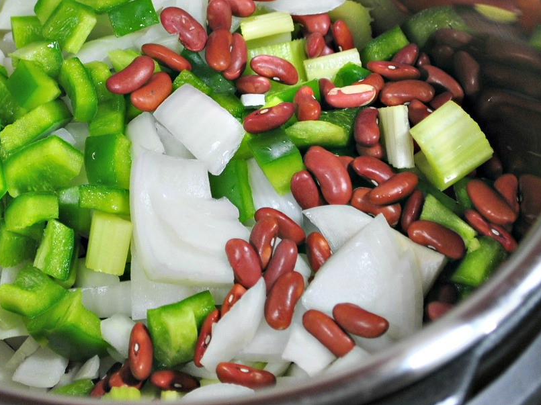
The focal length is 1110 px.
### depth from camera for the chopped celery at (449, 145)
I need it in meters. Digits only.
0.318

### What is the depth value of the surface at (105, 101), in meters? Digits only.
0.325

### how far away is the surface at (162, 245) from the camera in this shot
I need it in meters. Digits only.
0.293

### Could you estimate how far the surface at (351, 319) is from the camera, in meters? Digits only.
0.274

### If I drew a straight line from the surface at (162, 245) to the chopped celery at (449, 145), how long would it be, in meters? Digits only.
0.089

